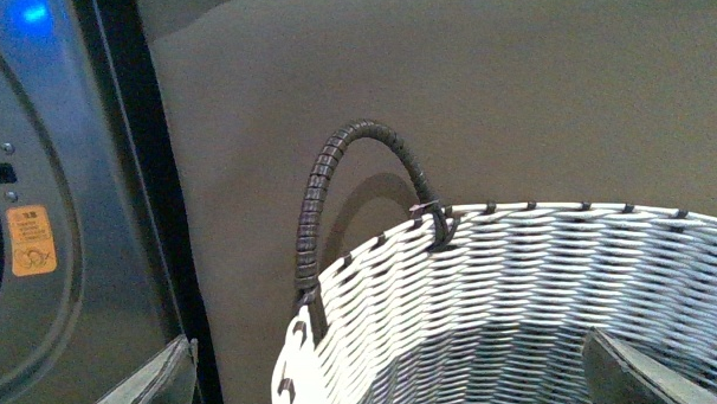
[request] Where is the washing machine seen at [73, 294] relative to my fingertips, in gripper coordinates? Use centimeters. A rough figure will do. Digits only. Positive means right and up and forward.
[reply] -23, -17, 24
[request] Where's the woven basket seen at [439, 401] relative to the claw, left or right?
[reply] right
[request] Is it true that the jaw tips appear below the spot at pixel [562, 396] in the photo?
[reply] No
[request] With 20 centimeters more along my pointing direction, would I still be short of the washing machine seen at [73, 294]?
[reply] Yes
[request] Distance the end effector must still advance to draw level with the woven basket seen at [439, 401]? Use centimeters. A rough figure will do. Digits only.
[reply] 23
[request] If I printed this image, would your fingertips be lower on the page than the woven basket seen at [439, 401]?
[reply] No
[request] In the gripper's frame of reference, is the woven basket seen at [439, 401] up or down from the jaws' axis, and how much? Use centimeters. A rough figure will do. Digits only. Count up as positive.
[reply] -29
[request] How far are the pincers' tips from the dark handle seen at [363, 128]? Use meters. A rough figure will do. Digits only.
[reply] 0.20
